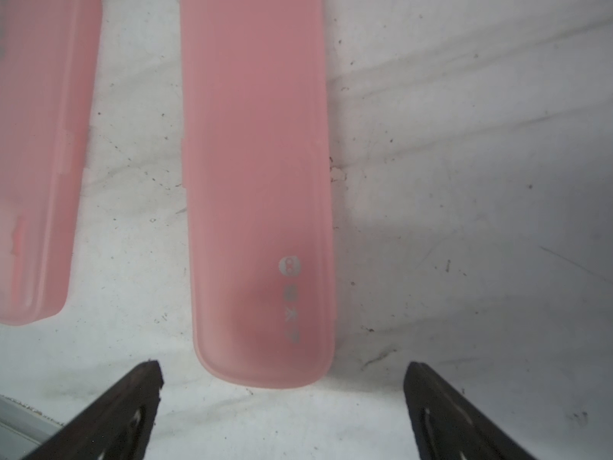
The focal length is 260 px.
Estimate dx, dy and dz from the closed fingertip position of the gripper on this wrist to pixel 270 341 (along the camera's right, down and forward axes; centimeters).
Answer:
(-1.0, 0.1, 3.2)

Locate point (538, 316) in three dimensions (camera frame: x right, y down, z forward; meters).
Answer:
(0.103, 0.036, 0.125)

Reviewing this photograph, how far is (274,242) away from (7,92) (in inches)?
7.68

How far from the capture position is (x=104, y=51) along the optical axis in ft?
0.506

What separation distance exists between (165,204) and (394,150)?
13.1 centimetres

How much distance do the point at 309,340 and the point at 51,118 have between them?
19.0 cm

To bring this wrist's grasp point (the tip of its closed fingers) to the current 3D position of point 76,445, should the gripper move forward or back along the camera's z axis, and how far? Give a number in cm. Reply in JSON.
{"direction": "back", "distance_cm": 4.0}

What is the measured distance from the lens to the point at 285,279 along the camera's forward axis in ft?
0.420

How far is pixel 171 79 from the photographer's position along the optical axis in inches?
5.79

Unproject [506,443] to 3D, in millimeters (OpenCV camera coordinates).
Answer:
(49, 49, 67)

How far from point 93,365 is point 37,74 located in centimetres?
17.3

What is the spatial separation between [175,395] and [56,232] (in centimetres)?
11.9

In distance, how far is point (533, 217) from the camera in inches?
4.94

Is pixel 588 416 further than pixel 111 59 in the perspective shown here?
No

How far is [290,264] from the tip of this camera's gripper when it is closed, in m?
0.048

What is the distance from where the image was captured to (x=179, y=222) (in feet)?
0.482

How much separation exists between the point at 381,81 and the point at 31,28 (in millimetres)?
214

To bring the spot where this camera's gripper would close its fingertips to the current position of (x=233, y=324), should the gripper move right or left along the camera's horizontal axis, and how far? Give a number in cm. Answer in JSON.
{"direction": "left", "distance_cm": 3.0}

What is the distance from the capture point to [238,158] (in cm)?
13.0

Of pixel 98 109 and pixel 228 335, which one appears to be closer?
pixel 228 335

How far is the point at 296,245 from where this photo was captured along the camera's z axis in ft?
0.422

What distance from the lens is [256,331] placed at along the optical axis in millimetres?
128

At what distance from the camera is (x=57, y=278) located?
0.152m

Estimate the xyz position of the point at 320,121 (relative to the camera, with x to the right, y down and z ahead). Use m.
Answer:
(0.006, -0.052, 0.133)

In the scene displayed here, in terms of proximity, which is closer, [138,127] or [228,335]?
[228,335]
